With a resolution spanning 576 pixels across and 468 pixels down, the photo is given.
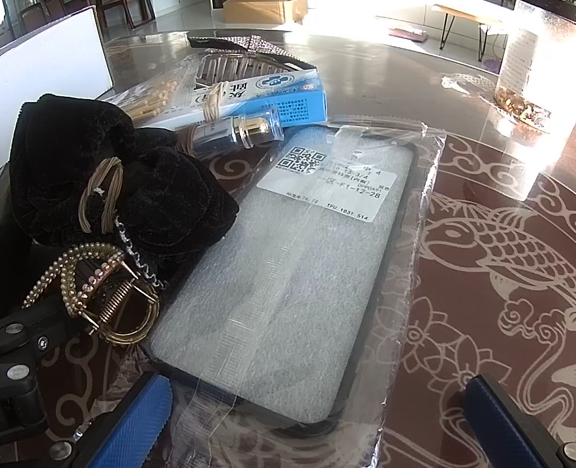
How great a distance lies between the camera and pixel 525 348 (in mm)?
113

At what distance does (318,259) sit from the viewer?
0.411ft

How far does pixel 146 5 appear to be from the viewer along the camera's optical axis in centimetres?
254.0

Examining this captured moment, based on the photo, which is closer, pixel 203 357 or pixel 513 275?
pixel 203 357

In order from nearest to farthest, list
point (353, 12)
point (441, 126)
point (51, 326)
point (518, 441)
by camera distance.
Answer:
point (518, 441) → point (51, 326) → point (441, 126) → point (353, 12)

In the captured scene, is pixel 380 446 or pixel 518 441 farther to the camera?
pixel 380 446

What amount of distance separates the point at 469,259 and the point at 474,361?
0.052 m

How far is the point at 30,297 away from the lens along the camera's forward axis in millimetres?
108

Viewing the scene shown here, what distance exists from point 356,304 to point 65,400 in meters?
0.127

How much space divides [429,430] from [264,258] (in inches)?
3.41

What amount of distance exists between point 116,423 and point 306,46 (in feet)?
1.244

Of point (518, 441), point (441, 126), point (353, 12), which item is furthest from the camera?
point (353, 12)

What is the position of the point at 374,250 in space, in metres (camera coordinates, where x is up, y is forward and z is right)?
(-0.006, 0.126, 0.032)

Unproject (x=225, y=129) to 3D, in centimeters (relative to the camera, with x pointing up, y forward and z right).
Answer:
(5.7, 18.3, -3.5)

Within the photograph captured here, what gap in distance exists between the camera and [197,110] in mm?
180

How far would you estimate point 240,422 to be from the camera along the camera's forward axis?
0.107 metres

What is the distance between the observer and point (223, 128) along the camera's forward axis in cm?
18.3

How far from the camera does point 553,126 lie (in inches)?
8.49

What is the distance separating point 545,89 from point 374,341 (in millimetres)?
251

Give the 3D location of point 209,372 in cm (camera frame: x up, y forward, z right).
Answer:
(-4.3, 10.2, -2.6)

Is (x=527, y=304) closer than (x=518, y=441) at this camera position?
No

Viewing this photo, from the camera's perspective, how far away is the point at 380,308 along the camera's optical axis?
4.36 inches

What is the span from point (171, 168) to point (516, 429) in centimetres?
12.7
